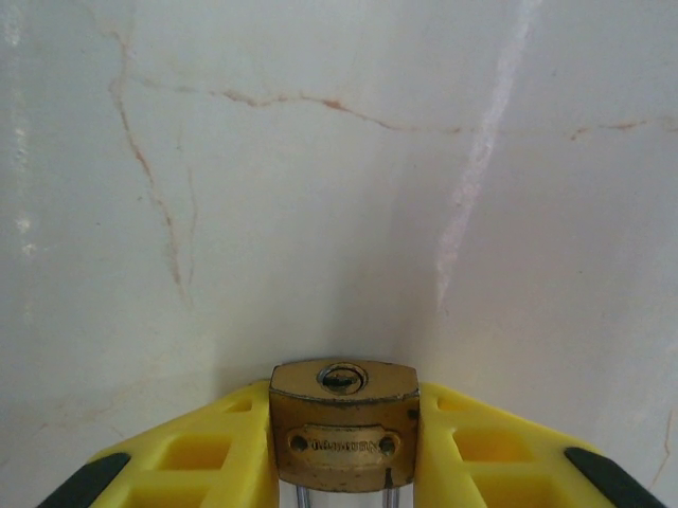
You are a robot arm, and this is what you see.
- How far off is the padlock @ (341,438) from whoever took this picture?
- 8.0 centimetres
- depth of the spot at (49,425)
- 8.8 centimetres
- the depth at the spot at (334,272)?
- 8.4 centimetres
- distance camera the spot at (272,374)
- 8.7 centimetres
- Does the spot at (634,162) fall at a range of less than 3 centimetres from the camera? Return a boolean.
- false
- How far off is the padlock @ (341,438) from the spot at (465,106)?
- 6.7 centimetres
